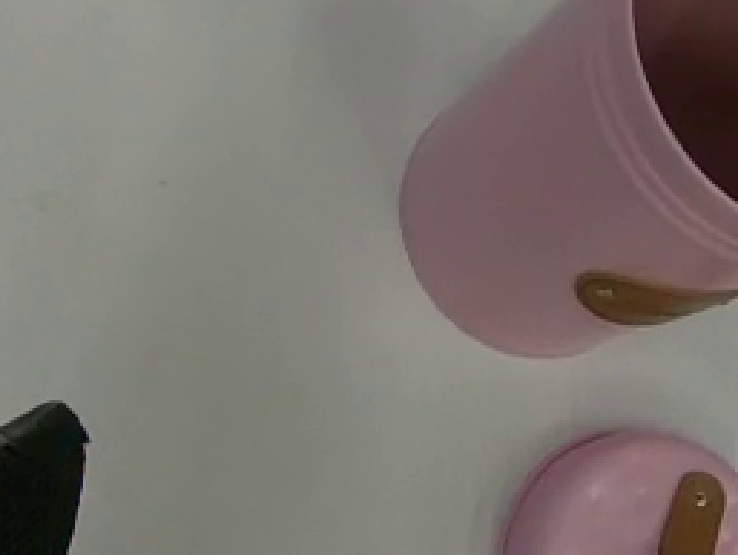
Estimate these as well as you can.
point x=696, y=277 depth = 12.0 inches.
estimated depth of point x=179, y=309 = 14.8 inches.
point x=679, y=211 range from camera = 11.0 inches.
d(point x=696, y=277, point x=673, y=424) = 5.3 inches.
depth reading for point x=426, y=156 = 15.5 inches.
depth of point x=673, y=424 = 16.7 inches.
point x=661, y=366 distance from lens = 16.9 inches.
point x=699, y=487–point x=679, y=211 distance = 5.9 inches.
